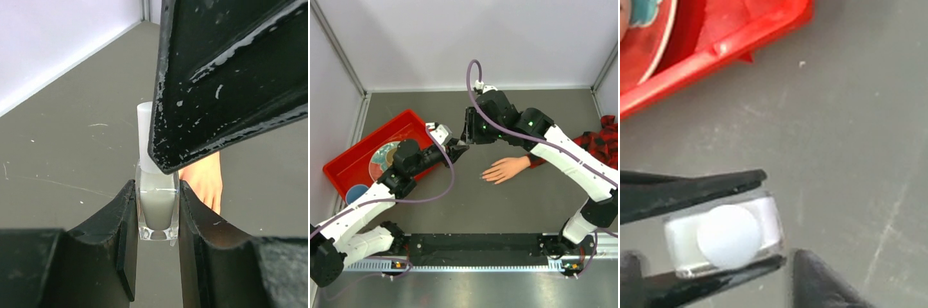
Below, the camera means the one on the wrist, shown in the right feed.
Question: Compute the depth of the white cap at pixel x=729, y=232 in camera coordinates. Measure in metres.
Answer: 0.166 metres from the camera.

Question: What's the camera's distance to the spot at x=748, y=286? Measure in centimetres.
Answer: Close to 46.7 centimetres.

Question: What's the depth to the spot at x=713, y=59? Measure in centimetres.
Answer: About 38.8 centimetres.

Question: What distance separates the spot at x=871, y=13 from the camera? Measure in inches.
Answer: Roughly 17.0 inches from the viewpoint.

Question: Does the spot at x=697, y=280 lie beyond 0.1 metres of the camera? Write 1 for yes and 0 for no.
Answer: 1

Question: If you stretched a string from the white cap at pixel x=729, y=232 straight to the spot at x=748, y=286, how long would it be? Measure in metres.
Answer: They're about 0.313 metres apart.

